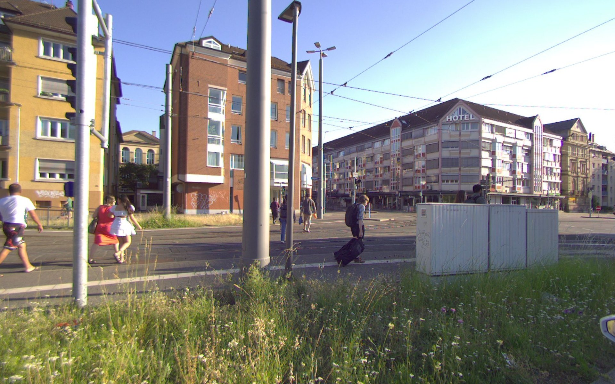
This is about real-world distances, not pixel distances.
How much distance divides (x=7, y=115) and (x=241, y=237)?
104 ft

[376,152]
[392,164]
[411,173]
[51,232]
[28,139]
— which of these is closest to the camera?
[51,232]

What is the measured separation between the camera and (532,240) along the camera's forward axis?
567 cm

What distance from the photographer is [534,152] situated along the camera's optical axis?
65386mm

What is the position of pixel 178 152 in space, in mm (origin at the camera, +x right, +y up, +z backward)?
(-13688, 4164, -32841)

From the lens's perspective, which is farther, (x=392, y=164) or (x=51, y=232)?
(x=392, y=164)

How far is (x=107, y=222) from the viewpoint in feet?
22.0

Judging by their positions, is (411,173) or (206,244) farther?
(411,173)

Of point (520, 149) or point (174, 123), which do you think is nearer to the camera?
point (174, 123)

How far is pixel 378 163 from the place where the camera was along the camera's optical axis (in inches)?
2927

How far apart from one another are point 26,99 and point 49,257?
2677 centimetres

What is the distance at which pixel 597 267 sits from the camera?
501cm

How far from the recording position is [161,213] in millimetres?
16483

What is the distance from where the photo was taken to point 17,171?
25.4 meters

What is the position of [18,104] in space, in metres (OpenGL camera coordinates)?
(-23.53, 6.99, -25.49)

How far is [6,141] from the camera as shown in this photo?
82.5 feet

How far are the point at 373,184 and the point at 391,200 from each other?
268 inches

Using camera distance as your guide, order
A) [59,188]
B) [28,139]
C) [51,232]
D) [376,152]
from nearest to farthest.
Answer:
[59,188] < [51,232] < [28,139] < [376,152]

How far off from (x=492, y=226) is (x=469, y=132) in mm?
58587

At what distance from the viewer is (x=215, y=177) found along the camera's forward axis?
1327 inches

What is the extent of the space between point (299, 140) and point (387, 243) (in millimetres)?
32639

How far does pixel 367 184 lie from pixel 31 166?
64.6m

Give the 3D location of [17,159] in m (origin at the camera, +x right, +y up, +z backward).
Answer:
(-23.53, 2.71, -25.37)
